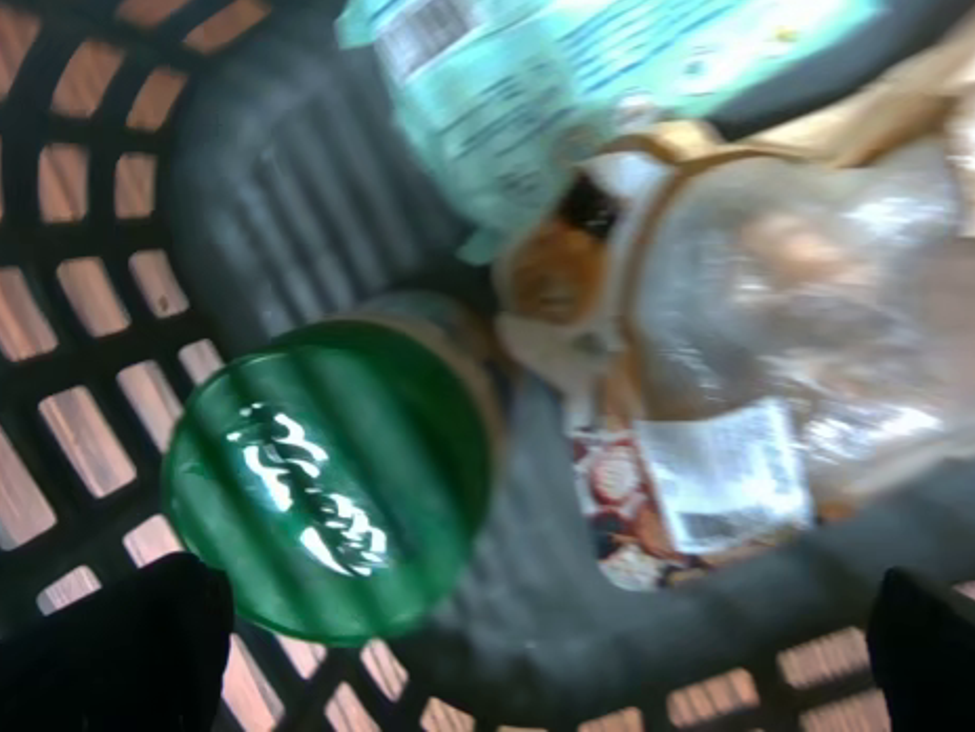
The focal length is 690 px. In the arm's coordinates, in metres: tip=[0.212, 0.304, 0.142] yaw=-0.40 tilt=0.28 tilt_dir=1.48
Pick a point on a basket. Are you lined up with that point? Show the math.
Basket: pixel (131, 129)
Spot straight below the gripper: (570, 417)
Error right in the image ~ -0.118 m
Error up in the image ~ 0.075 m
Image right, in the arm's axes = (cos(yaw), sin(yaw)) = (cos(-0.40), sin(-0.40)) = (0.921, -0.389)
Image up, in the arm's axes = (-sin(yaw), cos(yaw)) = (0.389, 0.921)
Move = error right * image right + error up * image up = -0.118 * (0.921, -0.389) + 0.075 * (0.389, 0.921) = (-0.080, 0.115) m
Target = tip + move = (0.212, 0.304) + (-0.080, 0.115) = (0.132, 0.419) m
Length of the move = sqrt((-0.080)**2 + 0.115**2) = 0.140 m
Lined up (within 0.02 m)? 0.140 >= 0.02, so no
